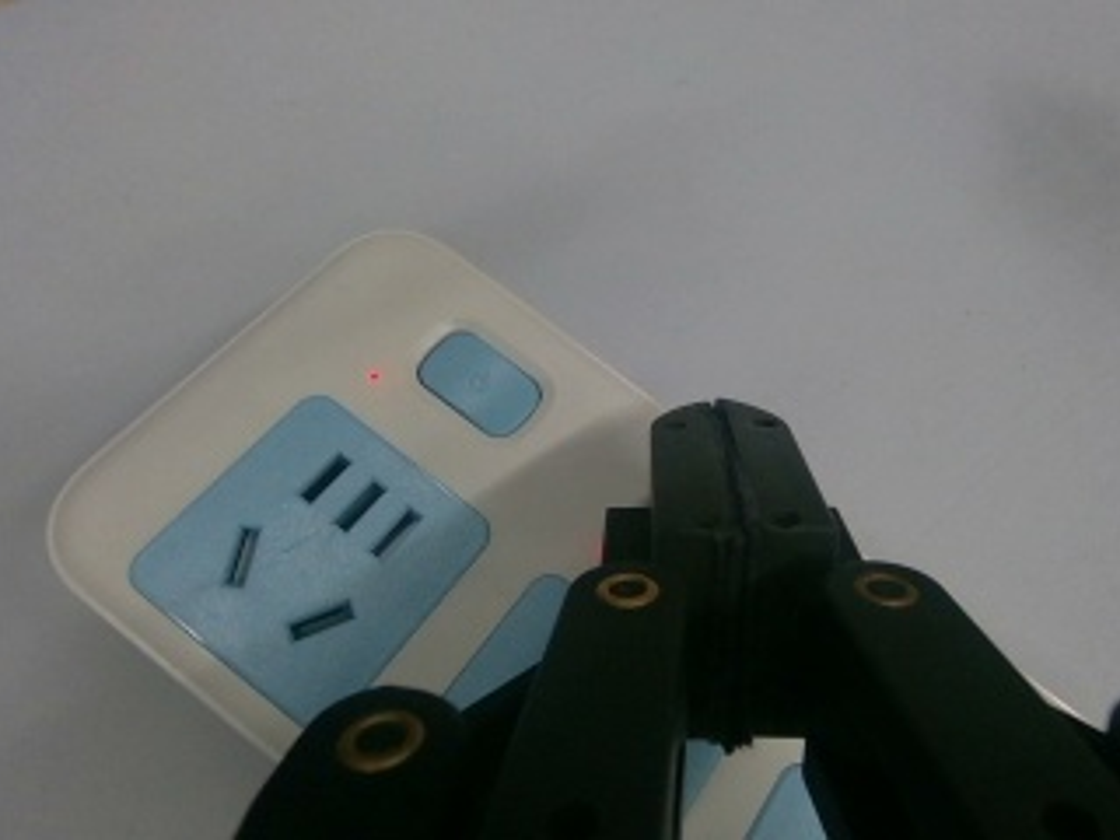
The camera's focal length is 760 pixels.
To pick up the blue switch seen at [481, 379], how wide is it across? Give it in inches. about 0.4 inches
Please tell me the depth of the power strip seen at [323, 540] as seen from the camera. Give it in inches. about 4.0 inches
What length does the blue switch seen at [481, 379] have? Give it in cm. about 1.8 centimeters
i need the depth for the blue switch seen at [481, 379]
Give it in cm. about 11.4 centimeters
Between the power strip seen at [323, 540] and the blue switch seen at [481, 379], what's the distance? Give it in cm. about 3.2 centimeters
